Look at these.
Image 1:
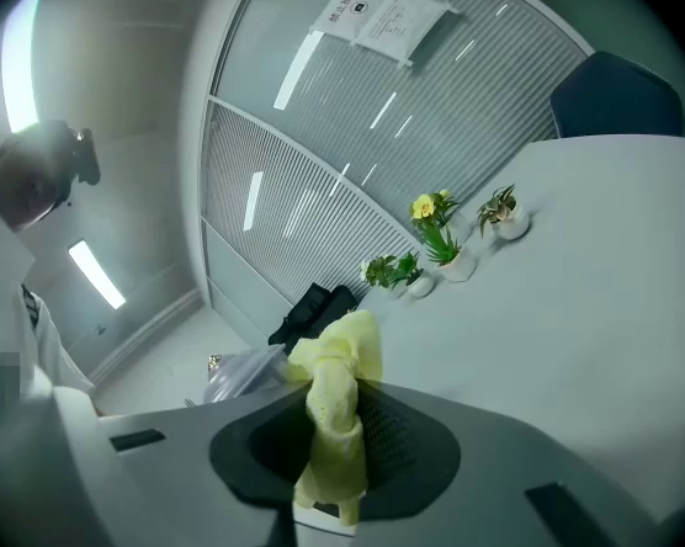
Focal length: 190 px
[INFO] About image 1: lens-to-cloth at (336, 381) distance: 8.8 centimeters
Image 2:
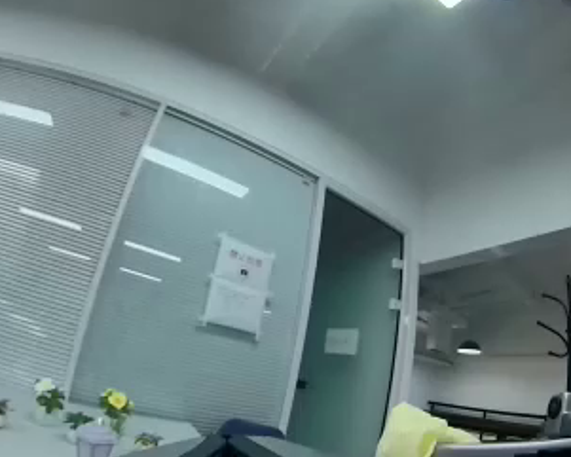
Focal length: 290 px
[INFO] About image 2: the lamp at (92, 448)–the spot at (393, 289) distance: 233.8 centimeters
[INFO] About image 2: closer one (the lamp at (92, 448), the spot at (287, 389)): The lamp at (92, 448)
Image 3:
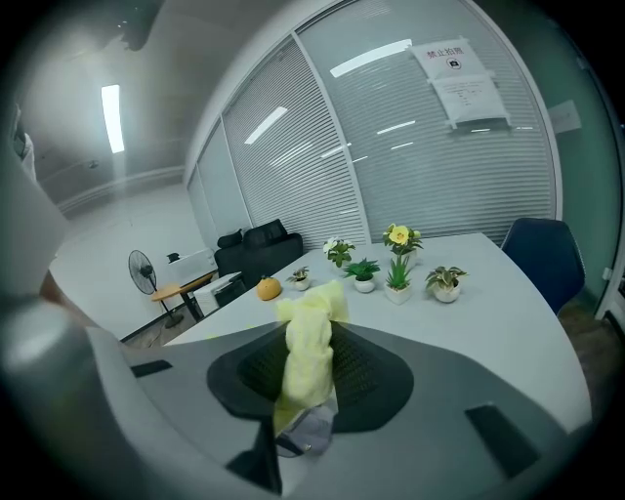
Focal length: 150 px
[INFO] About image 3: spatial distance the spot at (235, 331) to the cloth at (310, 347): 43.2 centimeters
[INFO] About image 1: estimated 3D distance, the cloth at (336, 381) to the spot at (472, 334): 19.5 centimeters
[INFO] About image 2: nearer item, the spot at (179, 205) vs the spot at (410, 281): The spot at (179, 205)
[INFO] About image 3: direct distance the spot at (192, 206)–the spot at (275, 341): 370.4 centimeters
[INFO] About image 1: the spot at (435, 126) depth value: 55.9 centimeters
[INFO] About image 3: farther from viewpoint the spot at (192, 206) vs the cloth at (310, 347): The spot at (192, 206)
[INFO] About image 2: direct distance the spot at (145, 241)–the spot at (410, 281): 202.4 centimeters
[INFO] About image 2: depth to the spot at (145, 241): 128.4 centimeters
